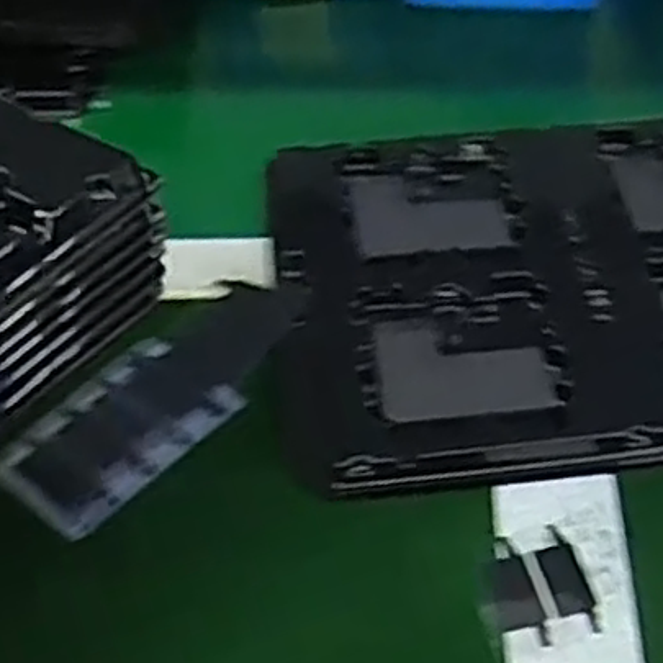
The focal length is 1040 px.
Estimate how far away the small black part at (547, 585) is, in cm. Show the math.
Edges: (548, 527), (548, 645)
Physical size ≈ 4.9 cm
Size in the image = 645 − 527 = 118 px
Depth = focal length × physical size / size in the image = 1040 × 4.9 / 118 = 43.2 cm
